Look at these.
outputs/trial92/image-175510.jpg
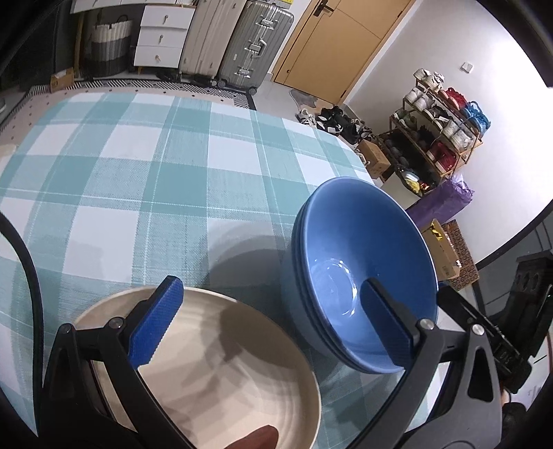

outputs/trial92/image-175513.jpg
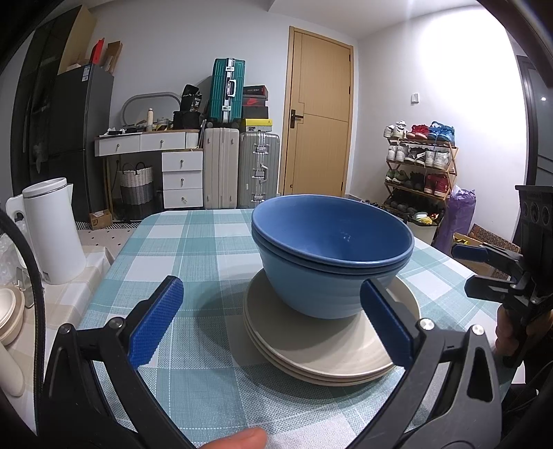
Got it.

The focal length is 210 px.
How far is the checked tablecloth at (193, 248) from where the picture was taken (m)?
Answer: approximately 0.405 m
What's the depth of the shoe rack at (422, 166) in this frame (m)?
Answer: approximately 1.674 m
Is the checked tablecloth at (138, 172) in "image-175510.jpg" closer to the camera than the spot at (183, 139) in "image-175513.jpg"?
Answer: yes
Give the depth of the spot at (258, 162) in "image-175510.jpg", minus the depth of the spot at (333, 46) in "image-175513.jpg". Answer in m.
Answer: -2.162 m
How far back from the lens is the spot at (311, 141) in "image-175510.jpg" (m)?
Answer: approximately 0.431 m
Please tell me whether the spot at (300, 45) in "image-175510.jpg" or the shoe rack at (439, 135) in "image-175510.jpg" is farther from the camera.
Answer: the spot at (300, 45) in "image-175510.jpg"
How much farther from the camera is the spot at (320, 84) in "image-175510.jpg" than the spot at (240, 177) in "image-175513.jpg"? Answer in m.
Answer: 0.504 m
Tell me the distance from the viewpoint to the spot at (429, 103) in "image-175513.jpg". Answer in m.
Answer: approximately 1.663 m
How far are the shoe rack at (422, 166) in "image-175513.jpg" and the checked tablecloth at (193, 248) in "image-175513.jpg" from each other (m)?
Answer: approximately 2.174 m
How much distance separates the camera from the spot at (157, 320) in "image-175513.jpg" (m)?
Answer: approximately 0.075 m
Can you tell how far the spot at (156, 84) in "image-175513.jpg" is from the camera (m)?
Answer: approximately 1.897 m
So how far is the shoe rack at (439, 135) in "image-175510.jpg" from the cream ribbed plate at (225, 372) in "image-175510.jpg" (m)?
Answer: approximately 2.162 m
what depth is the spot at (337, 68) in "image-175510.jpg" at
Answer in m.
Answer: approximately 2.323 m
